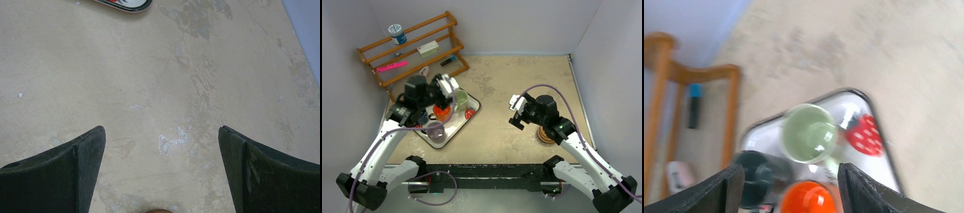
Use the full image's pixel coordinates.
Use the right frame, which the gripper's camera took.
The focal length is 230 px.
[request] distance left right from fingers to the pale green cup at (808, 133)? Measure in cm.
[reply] Just about 1.5 cm to the right.
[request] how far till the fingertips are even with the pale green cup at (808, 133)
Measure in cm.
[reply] 17.5 cm in the pointing direction.
